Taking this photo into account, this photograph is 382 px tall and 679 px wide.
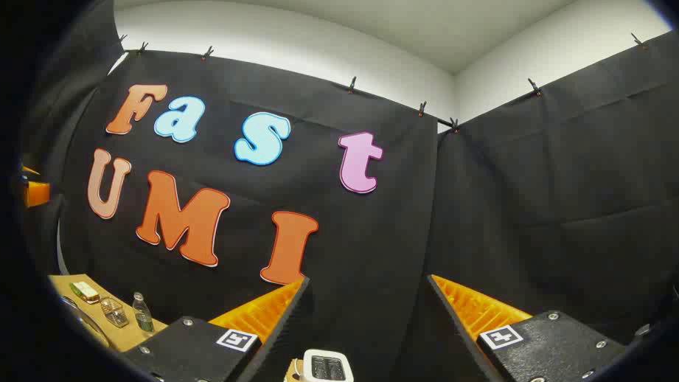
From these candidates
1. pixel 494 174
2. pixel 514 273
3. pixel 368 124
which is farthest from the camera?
pixel 368 124

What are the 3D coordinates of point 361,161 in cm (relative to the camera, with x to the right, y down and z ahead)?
(9.4, -14.1, 99.3)

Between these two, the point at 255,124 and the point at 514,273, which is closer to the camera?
the point at 514,273

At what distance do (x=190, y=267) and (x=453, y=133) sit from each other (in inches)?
54.83

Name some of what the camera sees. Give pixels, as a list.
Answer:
- jar (113, 311)
- bottle (143, 313)
- white toaster (326, 377)
- small packet (83, 290)

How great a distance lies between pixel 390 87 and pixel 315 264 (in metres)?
1.62

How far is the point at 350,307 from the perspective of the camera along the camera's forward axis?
84.7cm

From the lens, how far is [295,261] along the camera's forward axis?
2.775 ft

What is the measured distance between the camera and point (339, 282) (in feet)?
2.85

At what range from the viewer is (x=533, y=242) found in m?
0.52

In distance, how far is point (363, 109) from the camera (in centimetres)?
105.4

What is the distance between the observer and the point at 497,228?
679 mm

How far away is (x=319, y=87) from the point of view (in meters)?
1.01

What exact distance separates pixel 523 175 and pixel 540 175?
74 millimetres

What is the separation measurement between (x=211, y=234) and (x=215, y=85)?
0.70 m

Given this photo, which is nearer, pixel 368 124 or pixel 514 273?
pixel 514 273

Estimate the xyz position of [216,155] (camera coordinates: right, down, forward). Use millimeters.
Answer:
(-477, -145, 806)

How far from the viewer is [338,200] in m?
0.95
